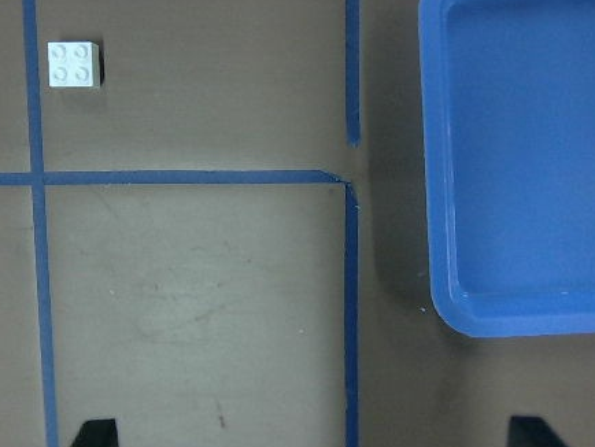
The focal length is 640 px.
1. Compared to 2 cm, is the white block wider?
yes
